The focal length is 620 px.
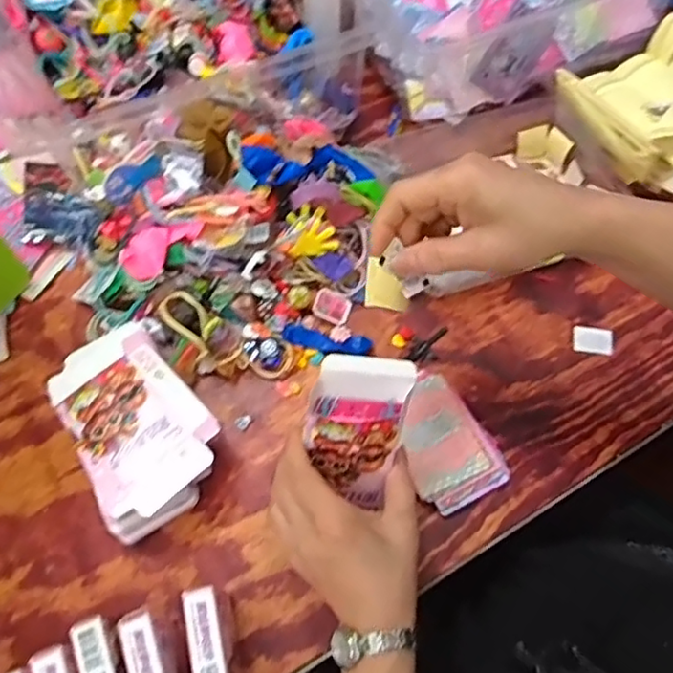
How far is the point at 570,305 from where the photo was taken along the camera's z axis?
0.573 metres

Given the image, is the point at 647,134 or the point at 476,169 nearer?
the point at 476,169

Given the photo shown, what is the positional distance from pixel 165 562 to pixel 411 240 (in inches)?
12.46

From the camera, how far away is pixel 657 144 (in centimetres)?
53.4

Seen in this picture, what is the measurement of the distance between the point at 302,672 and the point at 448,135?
0.508 meters

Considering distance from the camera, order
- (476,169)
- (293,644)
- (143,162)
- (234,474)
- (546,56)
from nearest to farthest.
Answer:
(476,169)
(293,644)
(234,474)
(143,162)
(546,56)

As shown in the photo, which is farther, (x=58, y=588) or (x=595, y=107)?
(x=595, y=107)

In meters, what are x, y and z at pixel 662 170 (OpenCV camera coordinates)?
(0.281, -0.143, 0.534)

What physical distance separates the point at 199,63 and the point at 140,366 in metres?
0.330

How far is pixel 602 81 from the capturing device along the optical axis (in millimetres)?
631

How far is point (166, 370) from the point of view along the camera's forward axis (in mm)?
500

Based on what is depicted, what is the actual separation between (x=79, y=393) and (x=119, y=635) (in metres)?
0.181

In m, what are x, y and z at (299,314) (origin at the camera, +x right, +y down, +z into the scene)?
(-0.034, -0.020, 0.568)

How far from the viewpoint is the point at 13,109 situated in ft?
2.175

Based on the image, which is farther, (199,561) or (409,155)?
(409,155)

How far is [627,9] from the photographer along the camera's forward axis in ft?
2.149

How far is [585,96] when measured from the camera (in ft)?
1.901

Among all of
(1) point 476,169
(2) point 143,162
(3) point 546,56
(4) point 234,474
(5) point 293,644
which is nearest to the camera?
(1) point 476,169

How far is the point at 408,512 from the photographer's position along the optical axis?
16.13 inches

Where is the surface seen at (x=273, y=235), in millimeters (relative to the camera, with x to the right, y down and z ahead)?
(-58, -94, 577)

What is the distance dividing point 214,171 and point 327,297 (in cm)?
16.1

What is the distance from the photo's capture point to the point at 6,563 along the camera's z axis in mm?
491

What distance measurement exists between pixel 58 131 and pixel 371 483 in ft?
1.616
